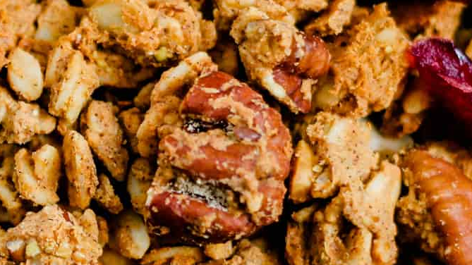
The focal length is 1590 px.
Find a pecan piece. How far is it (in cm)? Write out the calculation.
Pixel: (221, 164)
Endpoints: (194, 239), (247, 87)
Span in pixels = √((247 − 194)² + (239 − 87)²) = 161 px
Physical span ≈ 1.9 cm
Distance = focal length × physical span ÷ span in pixels = 1590 × 1.9 ÷ 161 = 18.8 cm
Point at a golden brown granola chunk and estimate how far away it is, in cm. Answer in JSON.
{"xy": [44, 258], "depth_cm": 19.2}
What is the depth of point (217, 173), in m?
0.19
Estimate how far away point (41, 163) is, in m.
0.20
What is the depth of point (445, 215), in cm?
19.3
